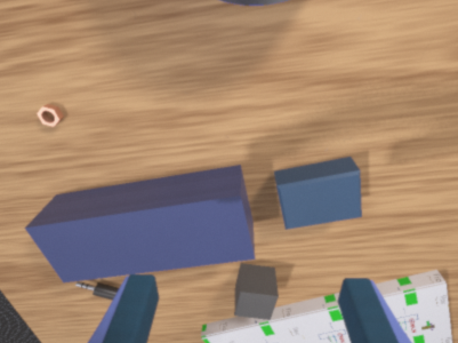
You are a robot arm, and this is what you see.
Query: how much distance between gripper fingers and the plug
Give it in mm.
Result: 159 millimetres
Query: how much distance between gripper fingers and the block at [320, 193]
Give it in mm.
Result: 72 millimetres
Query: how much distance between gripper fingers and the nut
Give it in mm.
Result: 135 millimetres
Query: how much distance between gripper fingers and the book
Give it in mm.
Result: 174 millimetres
